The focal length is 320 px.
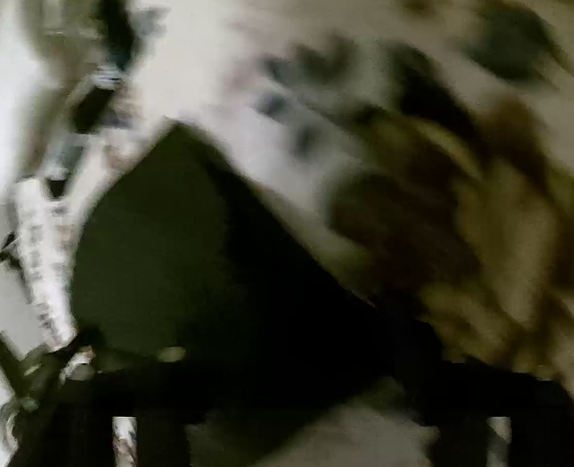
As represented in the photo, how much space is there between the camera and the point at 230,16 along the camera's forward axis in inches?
6.81

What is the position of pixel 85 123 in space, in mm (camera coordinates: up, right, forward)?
(118, -231, 288)

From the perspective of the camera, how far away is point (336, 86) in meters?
0.148

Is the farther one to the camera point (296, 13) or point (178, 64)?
point (178, 64)

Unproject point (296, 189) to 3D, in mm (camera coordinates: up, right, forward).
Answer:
(24, 5, 173)

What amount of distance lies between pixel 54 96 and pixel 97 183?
112mm

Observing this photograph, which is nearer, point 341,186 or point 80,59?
point 341,186

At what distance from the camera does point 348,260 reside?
16.5 cm

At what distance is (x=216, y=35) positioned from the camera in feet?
0.599

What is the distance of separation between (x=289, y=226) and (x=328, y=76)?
86 mm

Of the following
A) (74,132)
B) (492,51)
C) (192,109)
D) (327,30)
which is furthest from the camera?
(74,132)

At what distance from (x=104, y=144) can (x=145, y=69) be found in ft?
0.333

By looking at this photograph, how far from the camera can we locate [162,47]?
21.4 cm

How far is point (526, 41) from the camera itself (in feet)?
0.302

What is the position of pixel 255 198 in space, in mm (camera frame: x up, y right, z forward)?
(20, -19, 184)

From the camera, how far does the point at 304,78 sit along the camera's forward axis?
6.14 inches

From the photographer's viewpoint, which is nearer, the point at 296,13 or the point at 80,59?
the point at 296,13

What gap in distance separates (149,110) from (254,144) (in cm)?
12.0

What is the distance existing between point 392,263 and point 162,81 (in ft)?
0.713

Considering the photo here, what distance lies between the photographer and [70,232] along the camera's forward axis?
382 mm

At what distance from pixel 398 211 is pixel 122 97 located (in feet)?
0.879

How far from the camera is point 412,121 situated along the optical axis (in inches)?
5.22

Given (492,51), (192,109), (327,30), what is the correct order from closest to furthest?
(492,51), (327,30), (192,109)
